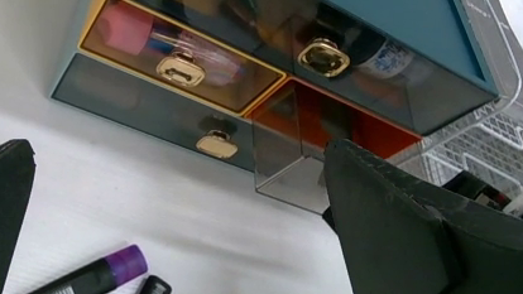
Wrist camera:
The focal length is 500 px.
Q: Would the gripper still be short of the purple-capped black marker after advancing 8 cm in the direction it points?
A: No.
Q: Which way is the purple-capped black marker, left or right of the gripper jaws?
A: Left.
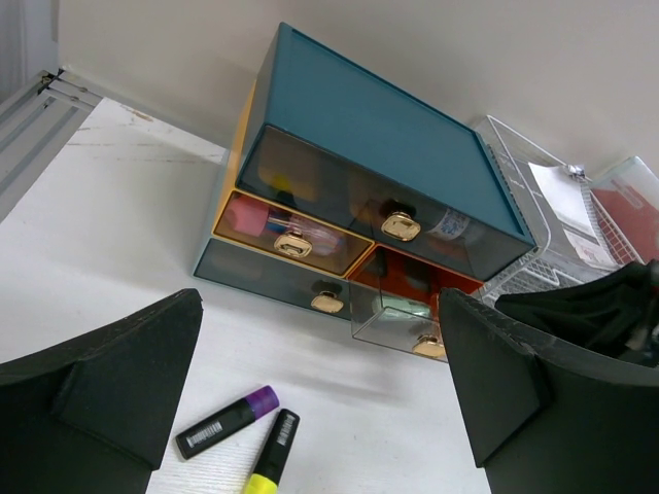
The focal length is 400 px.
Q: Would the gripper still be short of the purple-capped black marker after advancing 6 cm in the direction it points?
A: No.
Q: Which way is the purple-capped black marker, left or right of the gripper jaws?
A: Left.
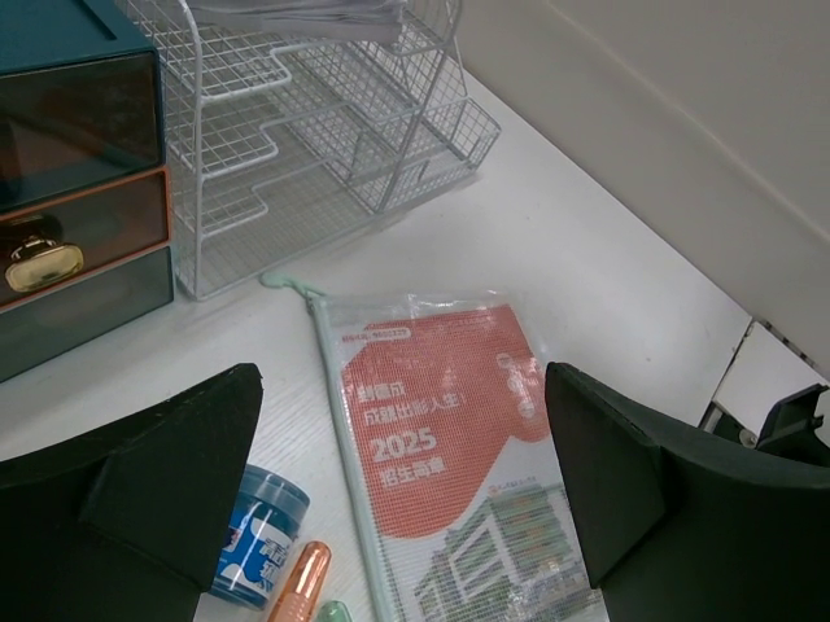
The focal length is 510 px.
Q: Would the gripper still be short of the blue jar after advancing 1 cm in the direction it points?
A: Yes.
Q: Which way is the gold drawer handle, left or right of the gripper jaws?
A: Left.
